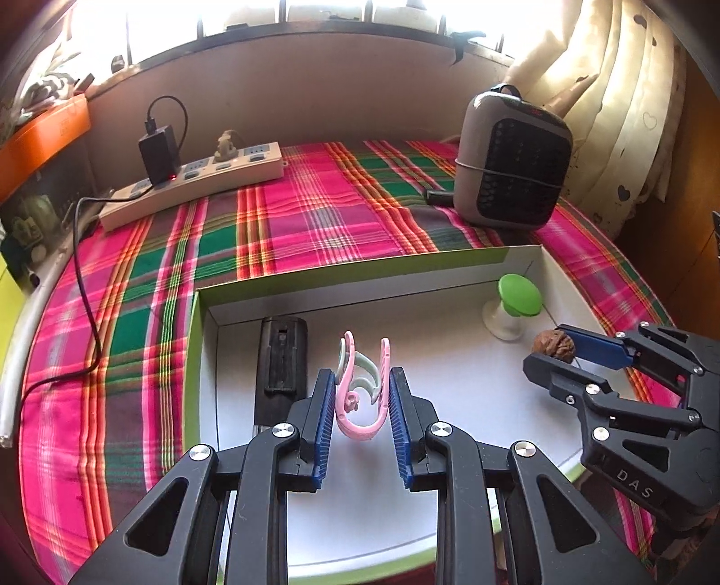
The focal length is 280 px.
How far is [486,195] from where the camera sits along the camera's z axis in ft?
0.697

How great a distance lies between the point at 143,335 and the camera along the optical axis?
0.151 m

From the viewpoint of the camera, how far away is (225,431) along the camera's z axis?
12.0 cm

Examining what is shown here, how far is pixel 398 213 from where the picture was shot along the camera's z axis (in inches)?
9.75

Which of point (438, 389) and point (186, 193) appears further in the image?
point (186, 193)

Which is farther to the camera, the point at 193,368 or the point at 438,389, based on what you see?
the point at 438,389

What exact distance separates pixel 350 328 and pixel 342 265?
0.038m

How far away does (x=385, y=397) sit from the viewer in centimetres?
10.8

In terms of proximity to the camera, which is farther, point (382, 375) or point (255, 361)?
point (255, 361)

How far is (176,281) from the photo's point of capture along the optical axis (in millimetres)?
184

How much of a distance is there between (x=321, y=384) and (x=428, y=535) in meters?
0.091

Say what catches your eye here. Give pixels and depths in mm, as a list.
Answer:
- green-edged box (343,275): 155 mm
- pink clip (361,431): 98 mm

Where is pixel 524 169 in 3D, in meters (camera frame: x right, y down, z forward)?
(0.145, -0.120, 0.191)

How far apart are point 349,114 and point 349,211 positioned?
28.3 centimetres

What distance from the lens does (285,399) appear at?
0.382 ft

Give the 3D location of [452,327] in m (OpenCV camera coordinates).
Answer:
(0.059, 0.014, 0.169)

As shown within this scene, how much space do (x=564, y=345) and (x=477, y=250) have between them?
0.267 ft

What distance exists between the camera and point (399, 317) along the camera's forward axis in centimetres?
17.2
